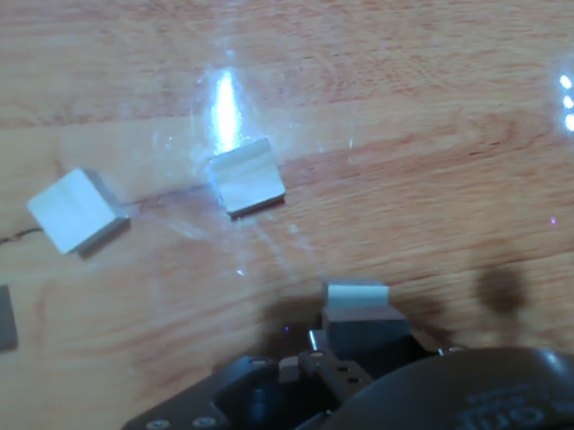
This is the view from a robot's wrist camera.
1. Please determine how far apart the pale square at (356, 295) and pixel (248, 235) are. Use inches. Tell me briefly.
It's about 2.6 inches.
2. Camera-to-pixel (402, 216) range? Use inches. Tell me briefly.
Roughly 11.5 inches.
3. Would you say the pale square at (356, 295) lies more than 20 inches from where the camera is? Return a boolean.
False
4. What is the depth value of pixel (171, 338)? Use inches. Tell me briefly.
About 11.2 inches.
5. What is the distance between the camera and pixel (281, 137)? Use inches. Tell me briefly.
About 11.3 inches from the camera.
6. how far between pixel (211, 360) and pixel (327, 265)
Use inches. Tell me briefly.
3.1 inches or so.
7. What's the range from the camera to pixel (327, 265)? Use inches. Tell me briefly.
I'd say 11.4 inches.
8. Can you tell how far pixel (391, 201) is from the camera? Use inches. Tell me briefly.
It's about 11.5 inches away.
